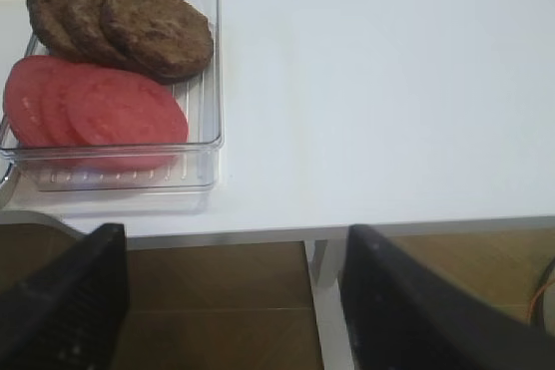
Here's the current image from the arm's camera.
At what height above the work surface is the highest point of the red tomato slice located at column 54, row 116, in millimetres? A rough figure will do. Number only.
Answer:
48
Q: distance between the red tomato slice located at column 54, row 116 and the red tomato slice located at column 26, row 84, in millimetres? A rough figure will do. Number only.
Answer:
30
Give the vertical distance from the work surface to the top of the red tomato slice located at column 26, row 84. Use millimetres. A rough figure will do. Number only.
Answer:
57
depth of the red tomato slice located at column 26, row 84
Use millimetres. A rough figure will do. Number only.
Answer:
310
